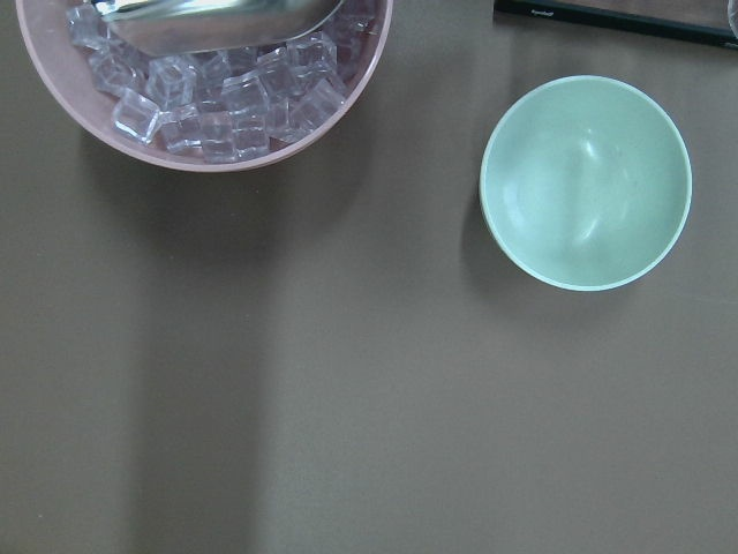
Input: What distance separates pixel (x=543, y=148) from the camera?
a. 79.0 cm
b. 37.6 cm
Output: b
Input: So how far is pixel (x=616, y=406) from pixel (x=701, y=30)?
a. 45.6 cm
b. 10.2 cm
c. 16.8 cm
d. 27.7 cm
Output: d
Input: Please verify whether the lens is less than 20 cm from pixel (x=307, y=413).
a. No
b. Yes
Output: a
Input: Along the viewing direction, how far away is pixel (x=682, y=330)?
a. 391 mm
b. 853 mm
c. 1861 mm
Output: a
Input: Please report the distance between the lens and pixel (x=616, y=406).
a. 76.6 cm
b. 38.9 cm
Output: b
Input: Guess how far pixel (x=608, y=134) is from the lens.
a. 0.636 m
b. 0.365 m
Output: b
